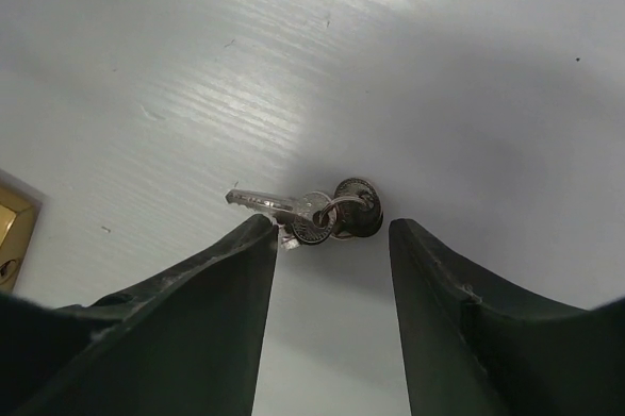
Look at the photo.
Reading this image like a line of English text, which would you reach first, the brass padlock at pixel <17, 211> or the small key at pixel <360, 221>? the brass padlock
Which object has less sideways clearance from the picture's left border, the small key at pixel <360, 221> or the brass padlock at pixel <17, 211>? the brass padlock
